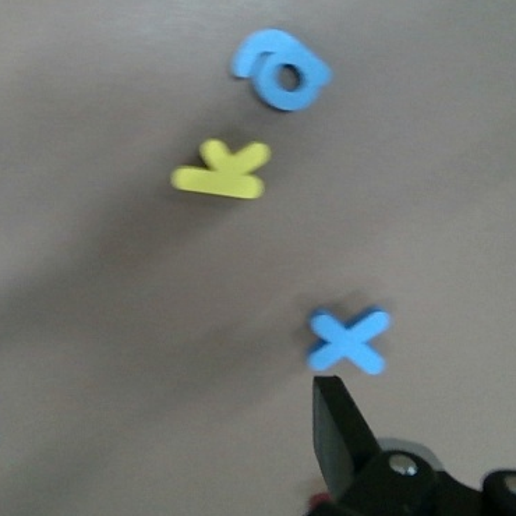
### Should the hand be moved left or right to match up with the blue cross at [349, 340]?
For the blue cross at [349, 340], it's right.

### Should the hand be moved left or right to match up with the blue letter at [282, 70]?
For the blue letter at [282, 70], it's right.

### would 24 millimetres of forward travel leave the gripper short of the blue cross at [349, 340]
yes

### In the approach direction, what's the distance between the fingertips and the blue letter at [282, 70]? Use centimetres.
Approximately 5.2 centimetres.

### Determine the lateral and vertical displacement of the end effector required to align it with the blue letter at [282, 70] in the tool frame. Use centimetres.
It's 4.6 centimetres right and 9.9 centimetres up in the gripper's frame.

